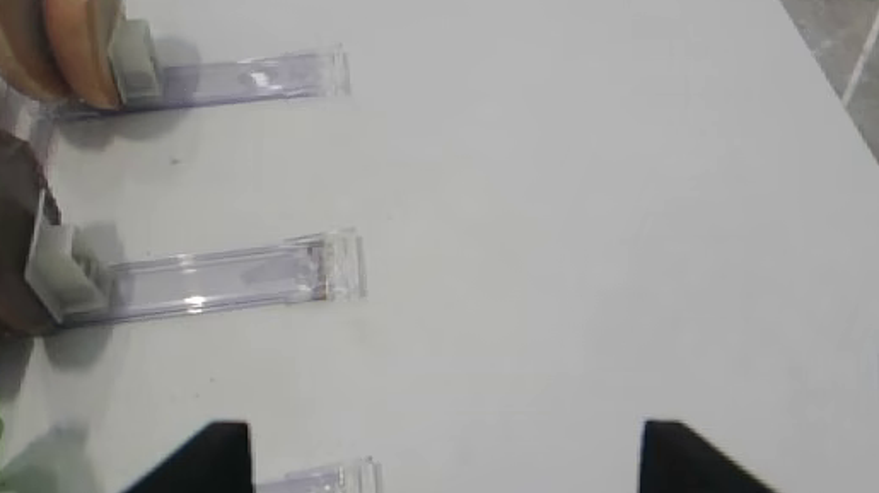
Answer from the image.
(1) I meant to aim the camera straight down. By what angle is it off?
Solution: approx. 40 deg
